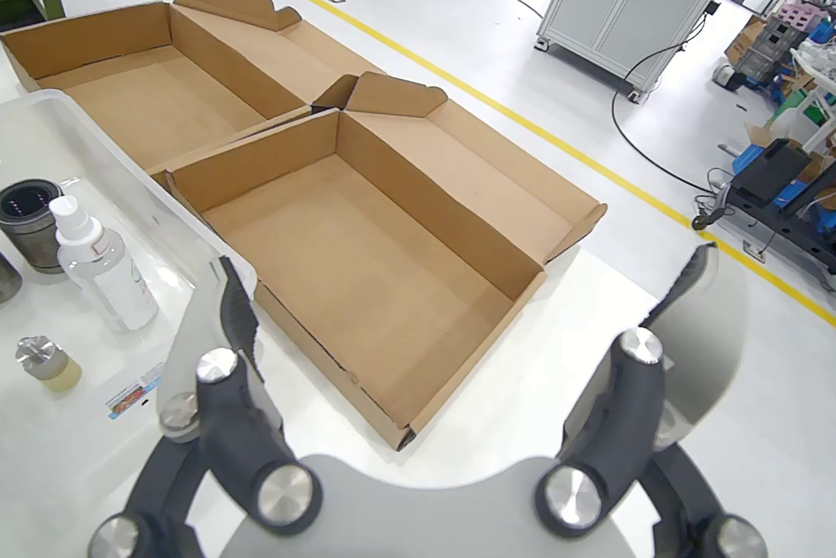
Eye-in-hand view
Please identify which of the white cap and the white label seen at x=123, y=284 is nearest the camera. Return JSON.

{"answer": "white cap"}

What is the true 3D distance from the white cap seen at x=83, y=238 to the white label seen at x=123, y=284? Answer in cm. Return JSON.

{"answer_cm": 5.2}

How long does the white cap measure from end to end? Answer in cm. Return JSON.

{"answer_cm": 4.4}

